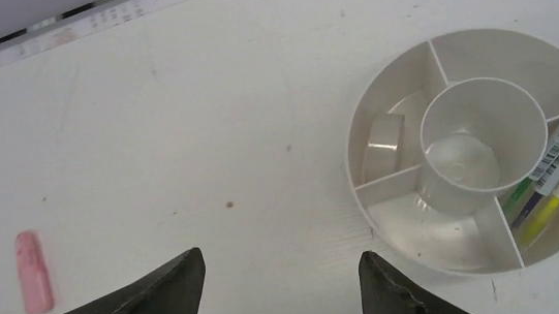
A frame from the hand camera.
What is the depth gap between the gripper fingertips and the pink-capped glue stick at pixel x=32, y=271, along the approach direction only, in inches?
around 4.9 in
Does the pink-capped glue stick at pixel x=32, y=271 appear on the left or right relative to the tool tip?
left
